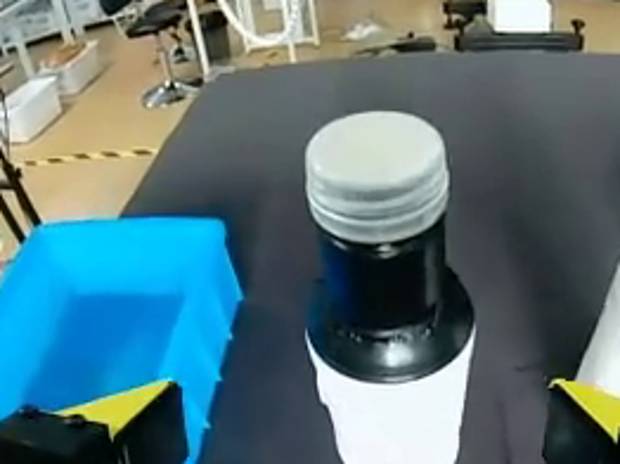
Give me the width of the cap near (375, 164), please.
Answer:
1.5 inches
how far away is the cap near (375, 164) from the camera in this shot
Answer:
5.1 inches
